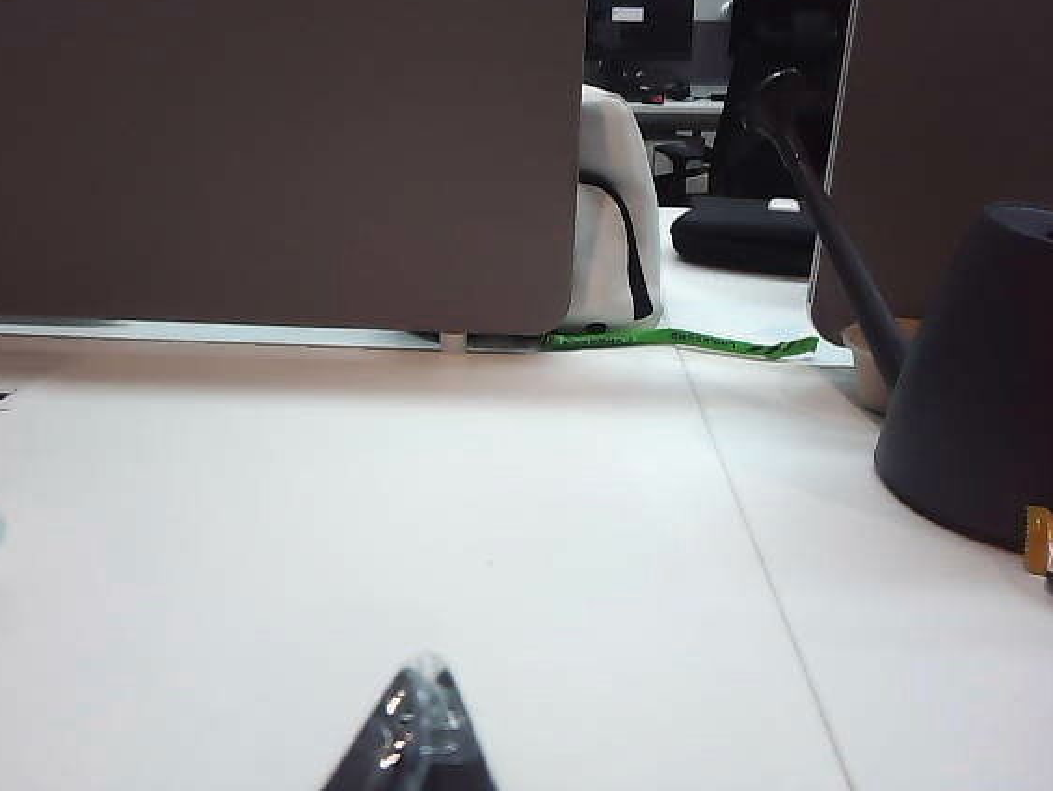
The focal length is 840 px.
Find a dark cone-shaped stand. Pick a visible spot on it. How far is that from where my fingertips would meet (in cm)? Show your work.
Where the fingertips would meet: at (424, 671), depth ≈ 9.6 cm
Dark cone-shaped stand: at (996, 382), depth ≈ 45.8 cm
Forward = object depth - fingertip depth = 45.8 - 9.6 = 36.2 cm
Right of the fingertips ≈ 27.4 cm
Down from the fingertips ≈ -1.5 cm
Straight-line distance = √(forward² + right² + down²) = √(36.2² + 27.4² + (-1.5)²) = 45.4 cm
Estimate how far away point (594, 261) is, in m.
0.75
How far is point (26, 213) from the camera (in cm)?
70.1
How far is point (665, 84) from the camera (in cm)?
392.0
